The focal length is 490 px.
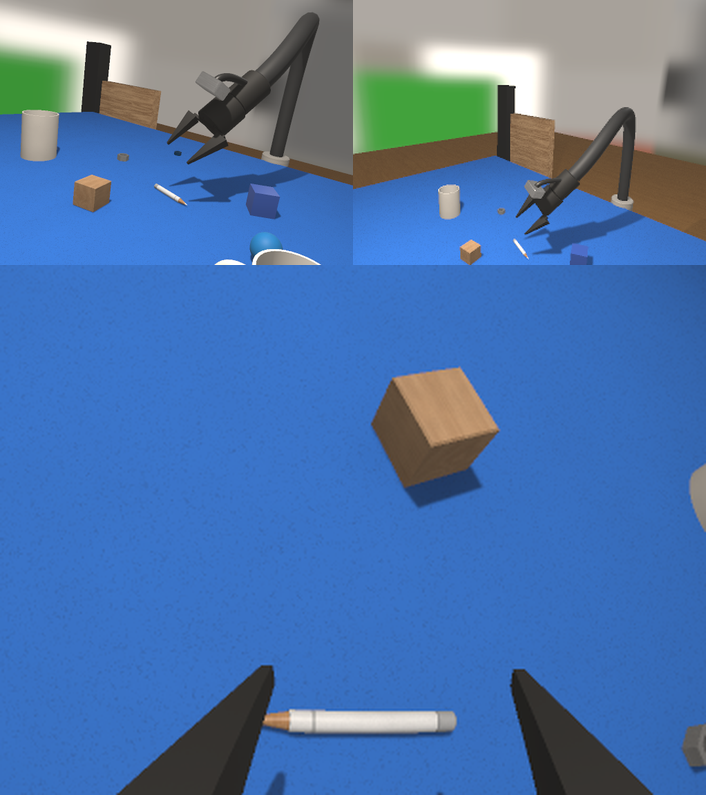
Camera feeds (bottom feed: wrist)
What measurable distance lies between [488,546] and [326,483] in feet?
0.30

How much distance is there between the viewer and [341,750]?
0.19 m

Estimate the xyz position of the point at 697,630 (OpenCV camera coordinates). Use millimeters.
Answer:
(232, 64, 265)

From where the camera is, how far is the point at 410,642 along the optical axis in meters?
0.22

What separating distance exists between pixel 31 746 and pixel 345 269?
343 millimetres

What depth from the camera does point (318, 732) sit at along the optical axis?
19.4 centimetres

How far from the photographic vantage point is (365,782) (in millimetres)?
189

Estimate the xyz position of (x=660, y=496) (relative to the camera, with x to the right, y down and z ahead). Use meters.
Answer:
(0.223, -0.028, 0.304)

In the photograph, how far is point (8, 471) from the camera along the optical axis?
20.7 cm

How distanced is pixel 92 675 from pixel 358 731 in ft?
0.38

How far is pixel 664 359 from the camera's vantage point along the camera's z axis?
388 millimetres

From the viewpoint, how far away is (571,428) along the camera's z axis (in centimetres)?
30.5

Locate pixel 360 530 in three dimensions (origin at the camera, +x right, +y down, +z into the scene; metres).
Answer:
(0.004, 0.000, 0.237)

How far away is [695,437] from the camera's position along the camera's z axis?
349 mm

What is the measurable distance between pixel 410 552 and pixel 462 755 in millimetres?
102

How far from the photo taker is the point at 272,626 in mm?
209
